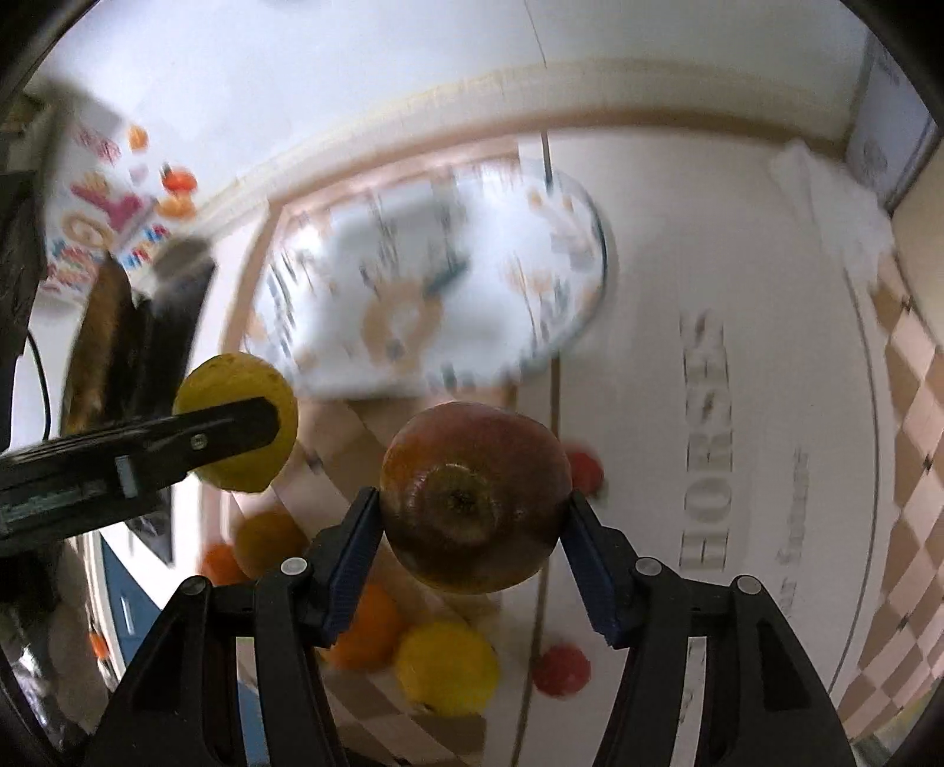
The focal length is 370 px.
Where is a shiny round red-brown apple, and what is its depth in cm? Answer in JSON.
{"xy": [473, 480], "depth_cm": 9.3}
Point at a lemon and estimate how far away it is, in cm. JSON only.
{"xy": [447, 666], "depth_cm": 13.4}
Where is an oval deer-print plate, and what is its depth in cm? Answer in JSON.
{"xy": [460, 278], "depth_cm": 22.1}
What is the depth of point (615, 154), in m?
0.21
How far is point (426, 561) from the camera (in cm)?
9.4
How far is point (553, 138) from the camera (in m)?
0.23
